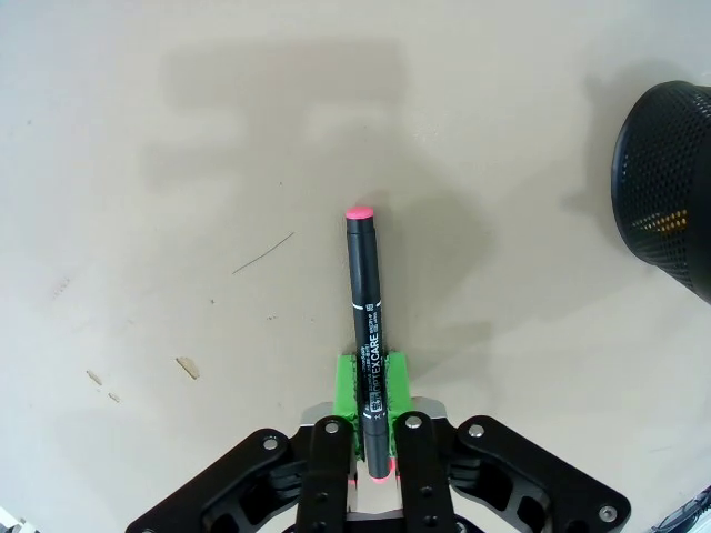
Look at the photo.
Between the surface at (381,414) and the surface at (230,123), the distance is 0.121 metres.
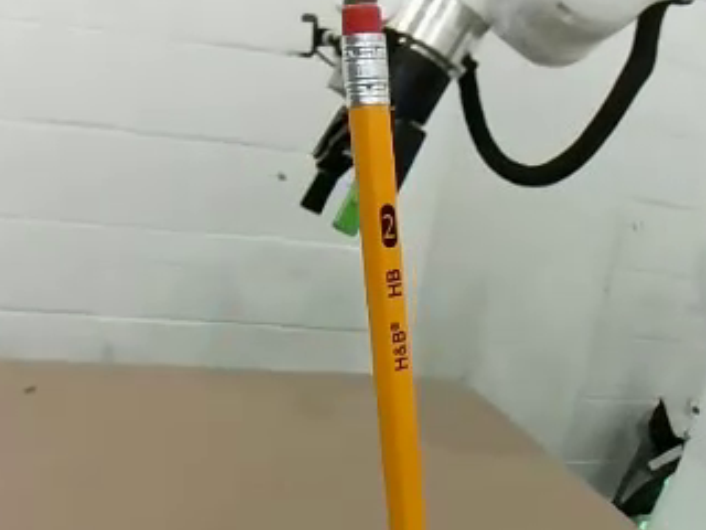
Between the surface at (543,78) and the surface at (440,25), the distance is 1.250 metres.
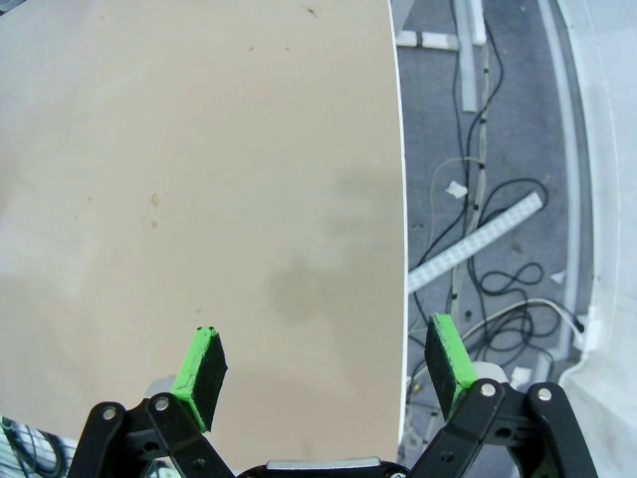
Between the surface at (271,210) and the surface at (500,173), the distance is 1.077 metres.
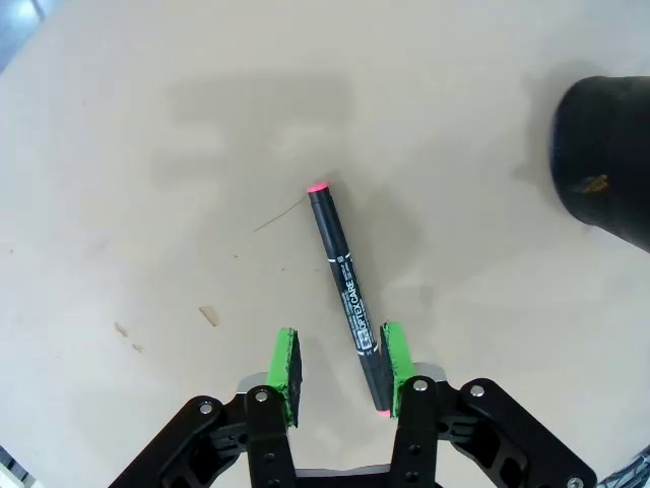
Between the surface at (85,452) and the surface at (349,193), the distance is 0.298 metres.
